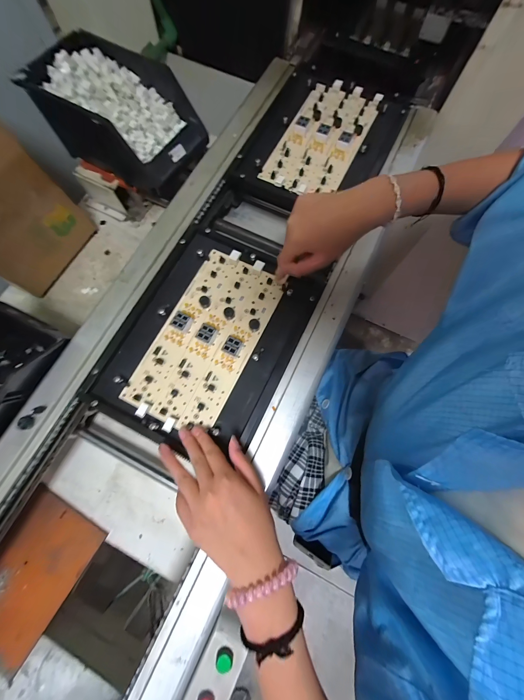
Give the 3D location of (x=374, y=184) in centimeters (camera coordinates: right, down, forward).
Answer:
(12.5, -18.5, 29.8)

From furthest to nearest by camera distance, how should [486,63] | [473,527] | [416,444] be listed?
[486,63] > [416,444] > [473,527]

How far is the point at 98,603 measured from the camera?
0.463 metres

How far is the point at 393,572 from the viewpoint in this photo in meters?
0.250

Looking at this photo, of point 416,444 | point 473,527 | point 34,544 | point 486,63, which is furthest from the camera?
point 486,63

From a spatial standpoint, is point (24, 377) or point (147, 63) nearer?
point (24, 377)

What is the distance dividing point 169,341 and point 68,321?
0.261m

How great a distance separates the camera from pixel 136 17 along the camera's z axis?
25.42 inches

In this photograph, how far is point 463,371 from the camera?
0.844 feet

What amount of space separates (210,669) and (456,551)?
0.929 feet

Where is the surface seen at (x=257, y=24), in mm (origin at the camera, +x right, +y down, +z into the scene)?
(-8, -671, 553)

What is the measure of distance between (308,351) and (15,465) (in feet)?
1.301

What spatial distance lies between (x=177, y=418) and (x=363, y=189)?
0.354 metres

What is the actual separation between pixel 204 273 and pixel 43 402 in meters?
0.278

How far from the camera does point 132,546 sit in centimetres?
40.1

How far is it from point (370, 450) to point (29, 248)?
2.149 feet

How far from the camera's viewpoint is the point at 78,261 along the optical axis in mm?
542

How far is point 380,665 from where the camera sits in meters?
0.241

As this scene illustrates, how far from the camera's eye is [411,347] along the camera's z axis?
1.195 m

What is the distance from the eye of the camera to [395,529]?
250 millimetres

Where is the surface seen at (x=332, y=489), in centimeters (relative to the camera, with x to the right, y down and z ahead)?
(12.0, 23.7, 45.4)

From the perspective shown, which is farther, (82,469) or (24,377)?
(82,469)

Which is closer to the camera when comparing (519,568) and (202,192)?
(519,568)
